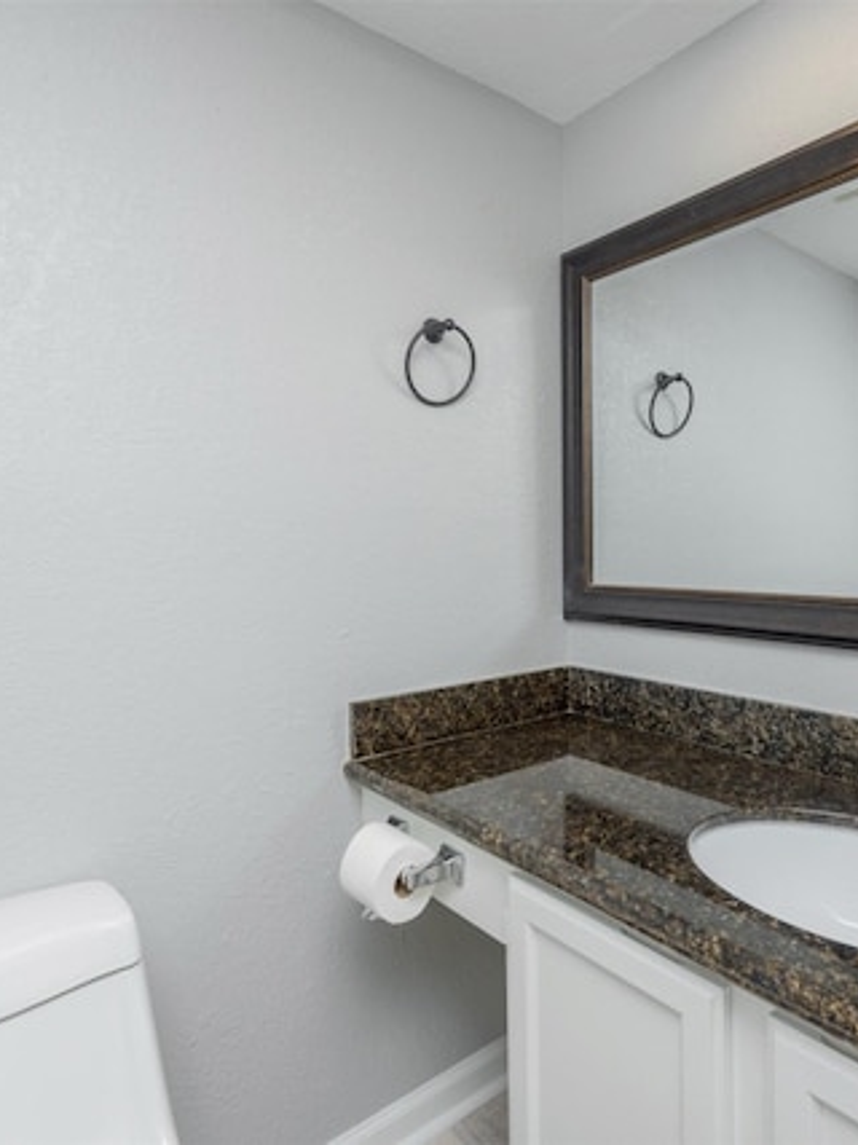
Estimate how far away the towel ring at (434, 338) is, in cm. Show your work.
Opposite edges: (439, 317), (439, 409)
True span ≈ 19.0 cm
Span in the image = 409 − 317 = 92 px
Focal length ≈ 730 px
Distance from the camera = focal length × true span / span in the image = 730 × 19.0 / 92 = 150.8 cm
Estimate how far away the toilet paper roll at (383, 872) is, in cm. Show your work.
Opposite edges: (344, 848), (431, 899)
True span ≈ 16.3 cm
Span in the image = √((431 − 344)² + (899 − 848)²) = 101 px
Distance from the camera = focal length × true span / span in the image = 730 × 16.3 / 101 = 117.8 cm
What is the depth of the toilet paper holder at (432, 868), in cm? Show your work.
Opposite edges: (402, 820), (402, 895)
True span ≈ 12.3 cm
Span in the image = 895 − 820 = 75 px
Distance from the camera = focal length × true span / span in the image = 730 × 12.3 / 75 = 119.7 cm
